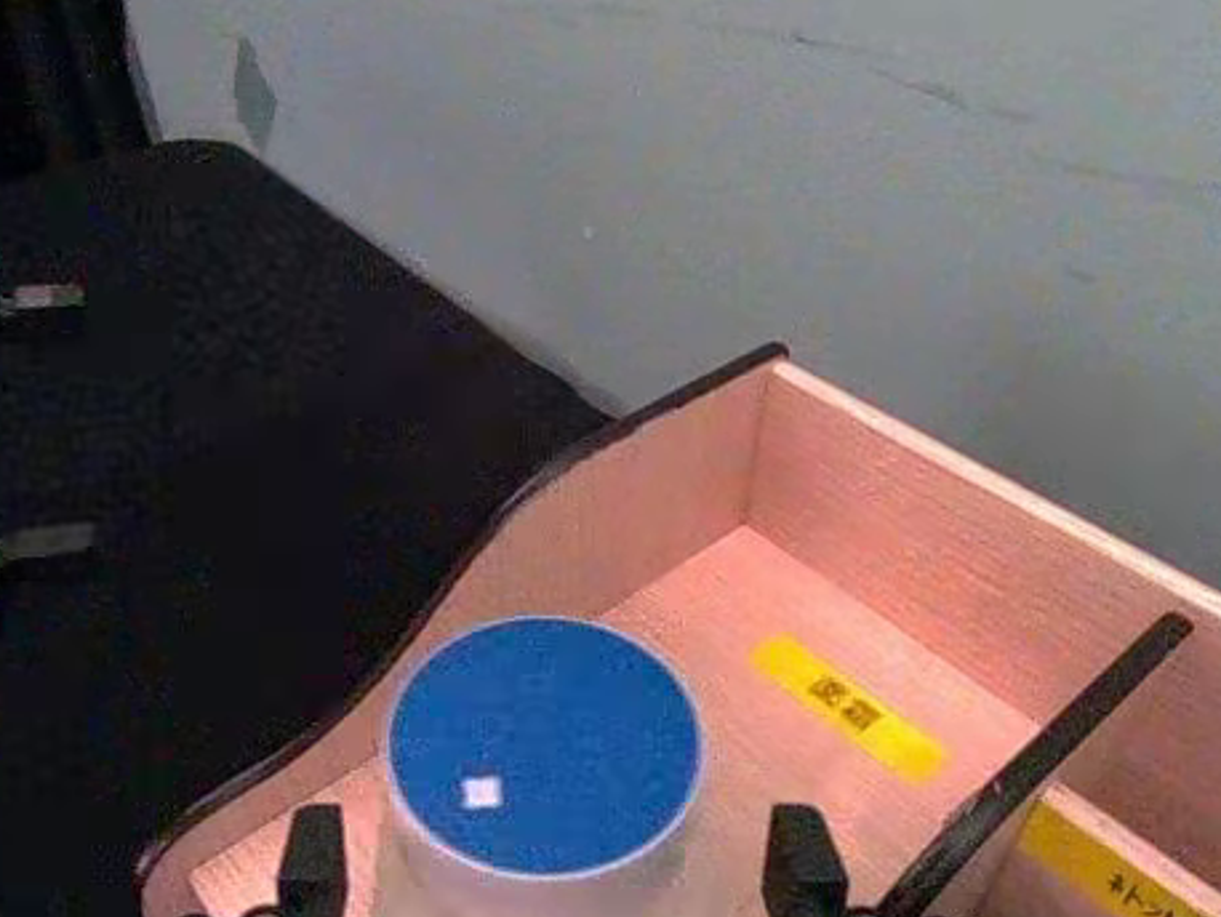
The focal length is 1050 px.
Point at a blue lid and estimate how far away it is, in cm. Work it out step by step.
Position in the image: (542, 758)
Edge pixels: (390, 746), (699, 746)
Size in the image = 699 - 390 = 309 px
True size: about 4.9 cm
Distance = focal length * true size / size in the image = 1050 * 4.9 / 309 = 16.7 cm
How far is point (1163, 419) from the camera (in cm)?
27.5
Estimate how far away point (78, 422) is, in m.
0.494
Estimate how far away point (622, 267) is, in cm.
44.0
